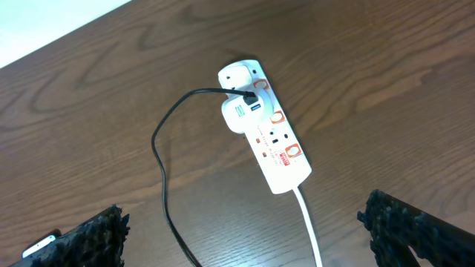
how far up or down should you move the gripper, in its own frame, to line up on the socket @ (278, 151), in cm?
Down by 9.8 cm.

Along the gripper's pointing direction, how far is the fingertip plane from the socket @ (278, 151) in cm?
23.3 cm.

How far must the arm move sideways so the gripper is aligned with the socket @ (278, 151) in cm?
Right by 6.1 cm.

